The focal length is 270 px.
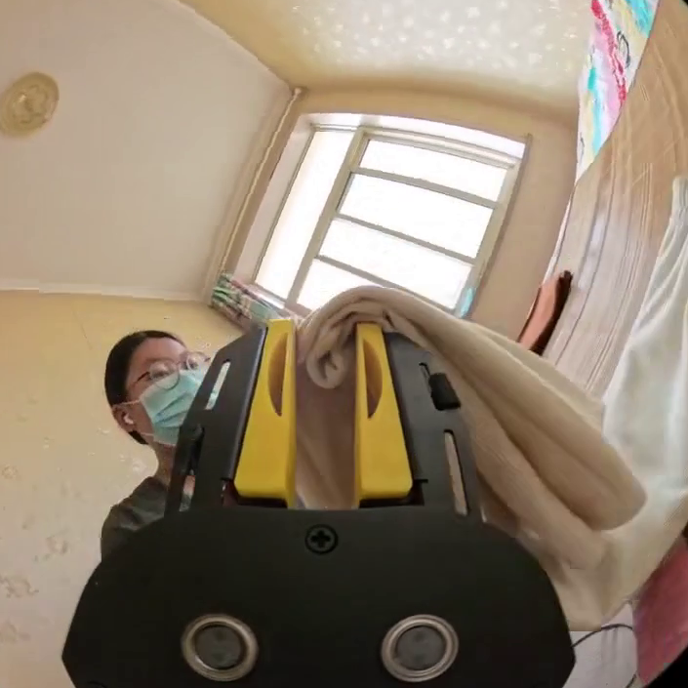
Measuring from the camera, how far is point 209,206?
2265mm

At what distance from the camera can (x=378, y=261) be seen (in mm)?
2276

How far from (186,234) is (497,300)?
9.050 feet

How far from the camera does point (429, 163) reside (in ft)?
6.596

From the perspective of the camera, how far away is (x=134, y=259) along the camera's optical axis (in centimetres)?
198.2

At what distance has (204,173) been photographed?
80.21 inches

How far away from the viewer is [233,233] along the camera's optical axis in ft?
8.313

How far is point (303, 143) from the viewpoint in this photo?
243.6 cm

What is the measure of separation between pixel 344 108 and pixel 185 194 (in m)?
1.739

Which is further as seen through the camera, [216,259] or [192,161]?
[216,259]

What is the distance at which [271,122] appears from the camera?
219.4cm

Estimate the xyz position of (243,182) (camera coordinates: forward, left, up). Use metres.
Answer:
(2.382, 1.016, 1.655)

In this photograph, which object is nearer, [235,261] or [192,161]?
[192,161]

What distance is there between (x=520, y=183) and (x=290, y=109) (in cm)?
234.8

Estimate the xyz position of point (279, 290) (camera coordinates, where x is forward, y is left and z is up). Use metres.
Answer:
(2.758, 0.672, 0.559)

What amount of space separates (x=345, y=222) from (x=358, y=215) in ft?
0.447

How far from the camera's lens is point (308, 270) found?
2569 millimetres

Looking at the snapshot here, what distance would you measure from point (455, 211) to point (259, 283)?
2.109m

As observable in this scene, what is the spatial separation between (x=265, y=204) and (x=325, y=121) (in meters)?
1.114

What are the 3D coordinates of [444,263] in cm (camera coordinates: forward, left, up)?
(201.8, -80.0, 62.4)
